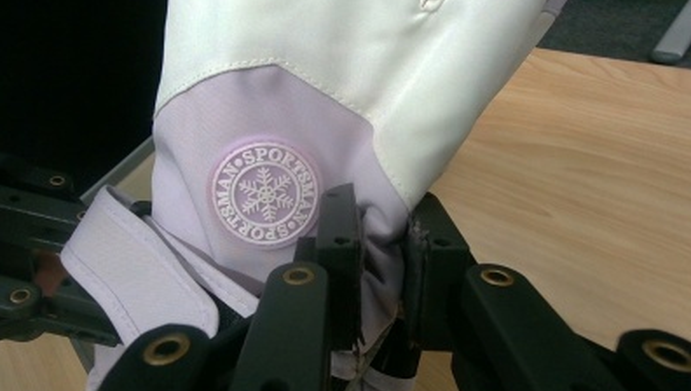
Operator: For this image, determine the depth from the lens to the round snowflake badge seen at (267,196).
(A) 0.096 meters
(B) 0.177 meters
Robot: A
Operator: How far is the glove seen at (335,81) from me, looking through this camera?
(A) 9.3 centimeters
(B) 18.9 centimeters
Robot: A
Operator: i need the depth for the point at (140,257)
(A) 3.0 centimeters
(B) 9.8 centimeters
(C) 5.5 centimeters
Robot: B
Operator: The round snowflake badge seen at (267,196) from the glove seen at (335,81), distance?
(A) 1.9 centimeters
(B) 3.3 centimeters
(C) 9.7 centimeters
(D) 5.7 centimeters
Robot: B
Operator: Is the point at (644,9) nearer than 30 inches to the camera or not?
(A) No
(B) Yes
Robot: A
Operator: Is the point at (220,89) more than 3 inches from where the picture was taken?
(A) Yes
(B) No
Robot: A
